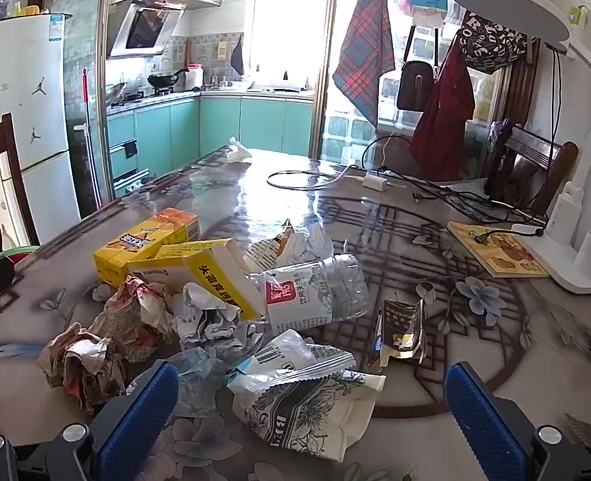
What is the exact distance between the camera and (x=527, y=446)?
53 mm

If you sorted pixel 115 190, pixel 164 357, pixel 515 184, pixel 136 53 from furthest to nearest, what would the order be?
pixel 136 53 > pixel 115 190 > pixel 515 184 > pixel 164 357

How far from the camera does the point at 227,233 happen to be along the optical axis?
44.7cm

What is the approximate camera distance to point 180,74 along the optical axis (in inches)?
102.35

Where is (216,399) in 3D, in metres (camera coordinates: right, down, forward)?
(-0.060, 0.116, 0.219)

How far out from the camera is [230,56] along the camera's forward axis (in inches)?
117.57

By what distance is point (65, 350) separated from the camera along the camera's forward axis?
6.96 inches

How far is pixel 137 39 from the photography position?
2.199m

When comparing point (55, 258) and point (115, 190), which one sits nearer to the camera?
point (55, 258)

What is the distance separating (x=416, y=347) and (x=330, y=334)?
7.9 cm

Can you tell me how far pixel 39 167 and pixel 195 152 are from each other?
1.681m

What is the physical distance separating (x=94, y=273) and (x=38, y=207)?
1.612 m

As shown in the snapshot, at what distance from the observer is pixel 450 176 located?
1.108 metres

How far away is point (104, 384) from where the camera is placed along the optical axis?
18.3 cm

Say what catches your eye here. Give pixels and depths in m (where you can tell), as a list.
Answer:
- book (498, 250): 0.455 m
- printed snack bag (304, 408): 0.198 m
- small dark foil pack (398, 333): 0.275 m
- crushed clear bottle (316, 291)

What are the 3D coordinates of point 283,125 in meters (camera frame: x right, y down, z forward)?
(-0.104, -0.978, 2.693)

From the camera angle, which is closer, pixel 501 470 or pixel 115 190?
pixel 501 470

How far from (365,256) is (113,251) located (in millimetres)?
306
